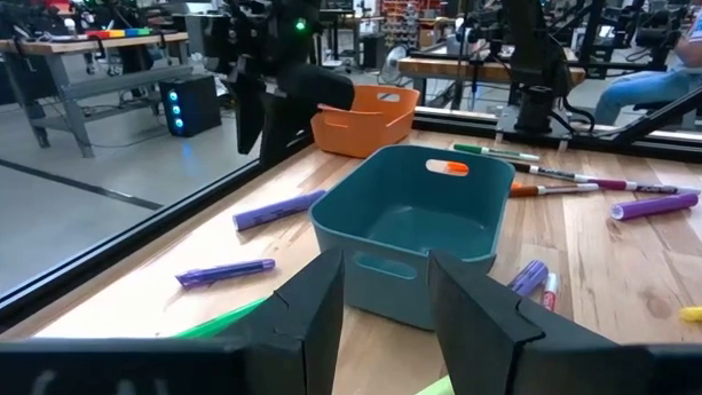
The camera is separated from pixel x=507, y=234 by 40.5 centimetres.
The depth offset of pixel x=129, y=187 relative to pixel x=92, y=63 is -92.1 centimetres.
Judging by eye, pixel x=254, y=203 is 47.8 centimetres from the camera.
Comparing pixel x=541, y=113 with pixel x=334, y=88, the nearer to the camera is pixel x=334, y=88.
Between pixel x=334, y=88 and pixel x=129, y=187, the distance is 276.4 centimetres.
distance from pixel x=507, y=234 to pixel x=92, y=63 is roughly 428.6 centimetres
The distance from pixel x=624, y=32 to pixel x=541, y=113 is 196.4 centimetres.
